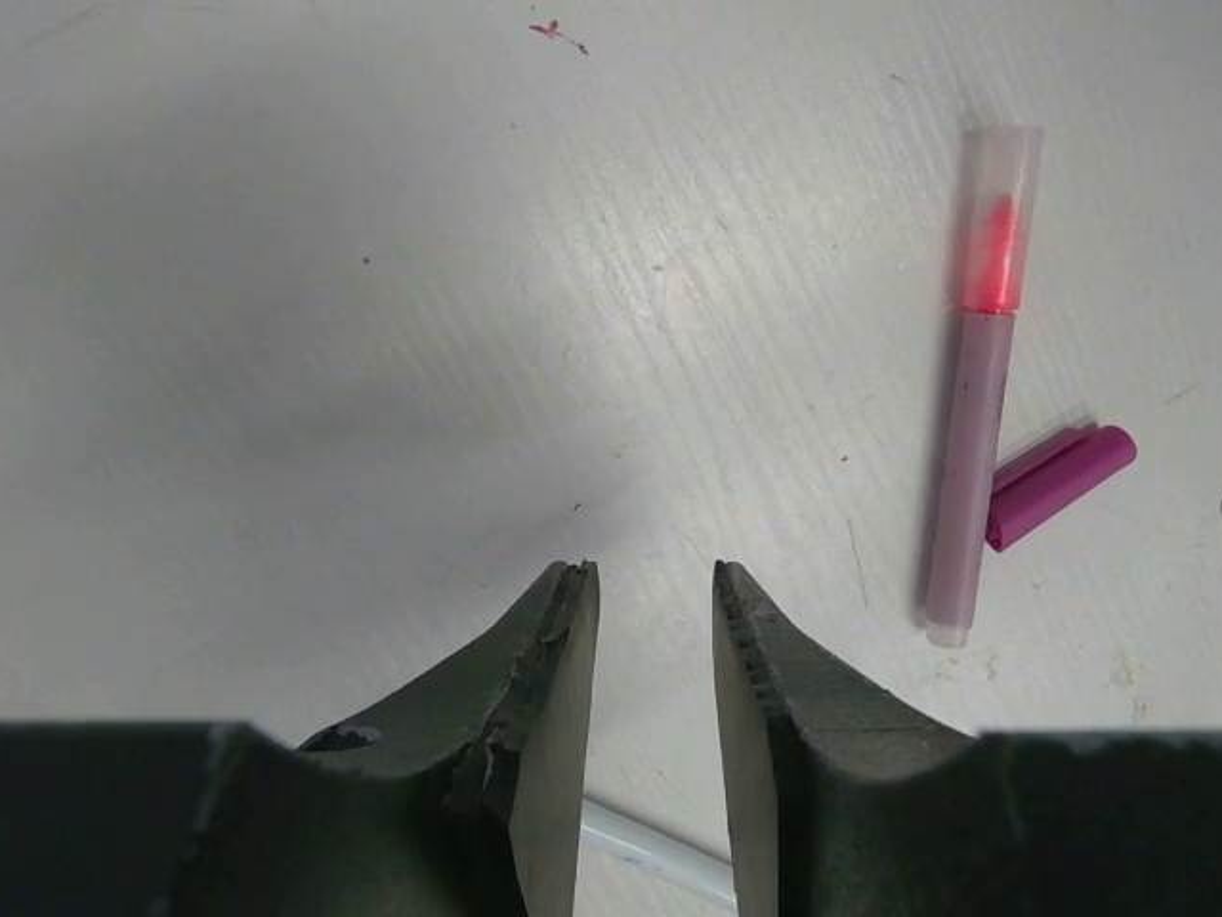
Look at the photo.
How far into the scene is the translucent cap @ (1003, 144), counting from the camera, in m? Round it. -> It's about 0.18 metres away.
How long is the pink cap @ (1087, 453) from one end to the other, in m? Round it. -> Approximately 0.04 metres.
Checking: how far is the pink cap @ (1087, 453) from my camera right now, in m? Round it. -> Estimated at 0.20 metres.
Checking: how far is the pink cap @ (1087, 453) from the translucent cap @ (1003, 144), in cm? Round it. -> Approximately 8 centimetres.
